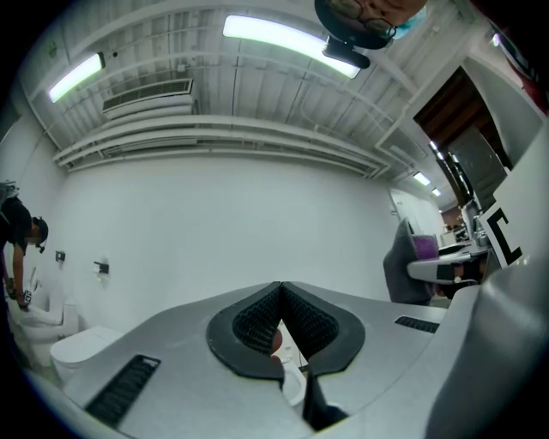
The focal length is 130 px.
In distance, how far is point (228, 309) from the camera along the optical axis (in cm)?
6.3

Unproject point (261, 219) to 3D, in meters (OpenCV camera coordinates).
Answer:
(-0.176, 0.018, 1.337)

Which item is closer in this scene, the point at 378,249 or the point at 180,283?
the point at 180,283

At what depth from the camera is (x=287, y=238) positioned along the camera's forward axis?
1.336 metres

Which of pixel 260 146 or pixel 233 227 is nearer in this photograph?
pixel 233 227

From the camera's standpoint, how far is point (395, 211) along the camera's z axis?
226.6 cm

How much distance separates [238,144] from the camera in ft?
5.008

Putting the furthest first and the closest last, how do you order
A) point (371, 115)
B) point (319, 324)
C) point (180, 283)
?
1. point (371, 115)
2. point (180, 283)
3. point (319, 324)

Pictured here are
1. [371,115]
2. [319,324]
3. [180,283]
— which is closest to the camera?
[319,324]

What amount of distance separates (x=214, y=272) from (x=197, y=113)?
1788mm

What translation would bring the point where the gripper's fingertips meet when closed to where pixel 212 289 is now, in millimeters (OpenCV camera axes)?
(-568, 555, 845)

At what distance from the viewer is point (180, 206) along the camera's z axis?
1145 millimetres

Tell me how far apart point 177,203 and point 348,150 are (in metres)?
2.385

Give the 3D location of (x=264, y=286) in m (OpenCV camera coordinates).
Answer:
(-0.011, 0.055, 0.096)

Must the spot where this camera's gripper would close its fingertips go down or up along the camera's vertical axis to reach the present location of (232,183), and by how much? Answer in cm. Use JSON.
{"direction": "up", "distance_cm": 44.6}

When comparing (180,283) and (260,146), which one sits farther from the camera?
(260,146)

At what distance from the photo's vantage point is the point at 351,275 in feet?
4.481

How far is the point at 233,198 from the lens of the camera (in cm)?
134.7

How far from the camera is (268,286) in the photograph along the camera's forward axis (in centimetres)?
9.6

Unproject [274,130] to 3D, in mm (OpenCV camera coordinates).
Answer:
(-41, -1094, 1441)

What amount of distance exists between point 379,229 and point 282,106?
7.683ft

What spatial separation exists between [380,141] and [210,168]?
247.9cm

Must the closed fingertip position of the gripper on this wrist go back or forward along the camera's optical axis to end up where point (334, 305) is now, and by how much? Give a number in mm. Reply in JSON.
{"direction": "back", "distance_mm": 44}

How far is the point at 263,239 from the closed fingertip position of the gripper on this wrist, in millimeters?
1172

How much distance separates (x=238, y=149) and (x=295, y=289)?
5.735 ft

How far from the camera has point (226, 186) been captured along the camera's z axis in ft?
4.521

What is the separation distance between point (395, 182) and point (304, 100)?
127.65 inches
